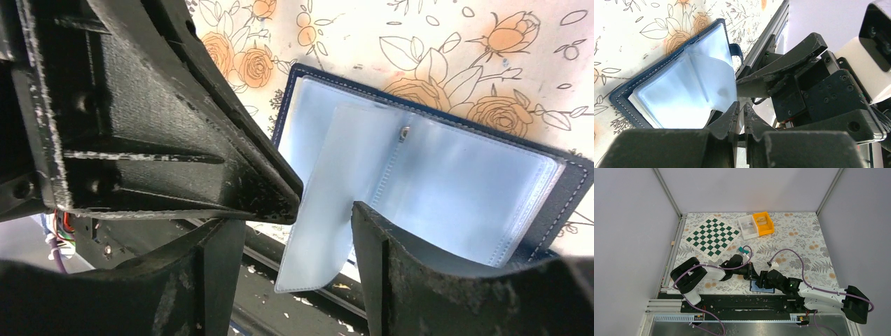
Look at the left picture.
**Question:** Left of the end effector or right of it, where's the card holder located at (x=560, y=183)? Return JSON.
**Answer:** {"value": "right"}

